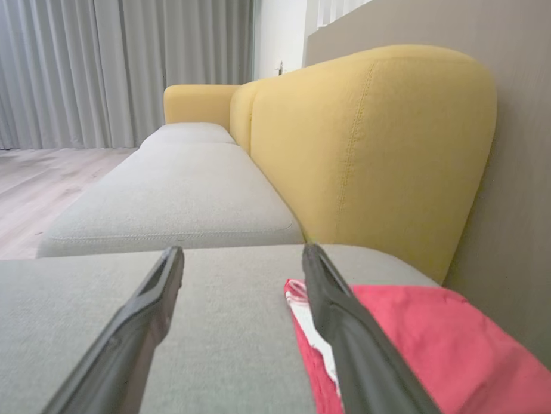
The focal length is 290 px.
Estimate how far from the lens the folded garment near (423, 345) is. I need it in cm. Roughly is fine. Spell it out.
Twenty-five centimetres.
Which would the camera see as farther away: the wall near (542, 141) or the point at (252, 395)?
The wall near (542, 141).
Checking: how far is the wall near (542, 141) from the folded garment near (423, 345) in cm? Roughly is fine. Spell it out.
Forty-eight centimetres.
How much distance separates the camera from the point at (428, 375) in cm? Roughly is fine. Spell it out.
Twenty-two centimetres.
Would the point at (334, 236) be farther from the viewpoint than the point at (80, 131)?
No.
Farther one, the point at (518, 94) or the point at (131, 276)?
The point at (518, 94).
I want to know how far the point at (334, 83) is from the camera. I need it in cm. Roughly is fine. Spell it out.
Sixty-one centimetres.
